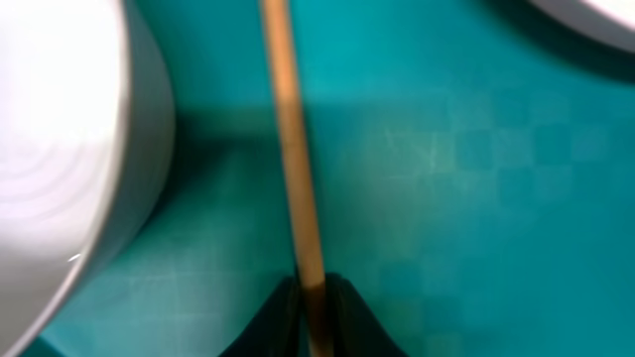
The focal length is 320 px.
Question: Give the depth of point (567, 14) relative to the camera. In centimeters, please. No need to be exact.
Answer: About 9 cm from the camera.

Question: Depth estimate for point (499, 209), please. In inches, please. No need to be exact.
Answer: Roughly 4 in from the viewpoint.

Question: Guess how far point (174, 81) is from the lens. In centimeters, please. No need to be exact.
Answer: Approximately 10 cm.

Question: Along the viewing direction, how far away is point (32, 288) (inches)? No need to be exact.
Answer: I'd estimate 3 in.

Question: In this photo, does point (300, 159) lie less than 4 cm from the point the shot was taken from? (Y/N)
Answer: N

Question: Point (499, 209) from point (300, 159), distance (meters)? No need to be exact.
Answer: Around 0.06 m, point to point.

